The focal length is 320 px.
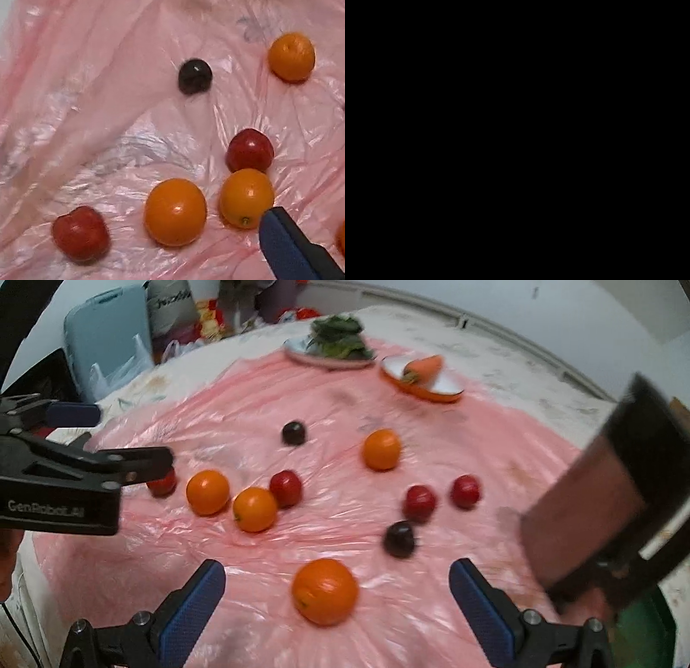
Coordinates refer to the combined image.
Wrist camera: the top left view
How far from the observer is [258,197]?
0.194 meters

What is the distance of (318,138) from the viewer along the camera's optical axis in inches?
9.52

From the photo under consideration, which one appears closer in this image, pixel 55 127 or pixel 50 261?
pixel 50 261

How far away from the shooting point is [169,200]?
18.4 cm

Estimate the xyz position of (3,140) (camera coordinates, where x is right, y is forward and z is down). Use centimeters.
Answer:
(-12.3, 21.3, 0.2)

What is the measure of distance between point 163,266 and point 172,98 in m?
0.130

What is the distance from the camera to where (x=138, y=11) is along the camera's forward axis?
12.17 inches

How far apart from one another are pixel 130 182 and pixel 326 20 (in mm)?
301

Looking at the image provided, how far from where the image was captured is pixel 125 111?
0.788 feet

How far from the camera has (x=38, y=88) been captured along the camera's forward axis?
243 millimetres

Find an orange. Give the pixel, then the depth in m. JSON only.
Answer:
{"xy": [175, 211], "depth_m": 0.182}

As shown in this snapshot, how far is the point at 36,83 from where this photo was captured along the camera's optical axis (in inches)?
9.67

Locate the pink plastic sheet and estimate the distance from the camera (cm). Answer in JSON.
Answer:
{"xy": [72, 89], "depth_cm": 24.5}

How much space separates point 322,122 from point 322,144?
0.076 ft

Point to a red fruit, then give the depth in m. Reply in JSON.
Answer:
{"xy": [80, 232], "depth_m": 0.170}

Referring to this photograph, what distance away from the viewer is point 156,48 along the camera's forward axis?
279 mm

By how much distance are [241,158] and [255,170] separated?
0.017 meters

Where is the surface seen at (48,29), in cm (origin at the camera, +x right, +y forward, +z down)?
(-11.8, 28.3, -10.7)

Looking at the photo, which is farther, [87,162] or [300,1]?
[300,1]

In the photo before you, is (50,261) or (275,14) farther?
(275,14)
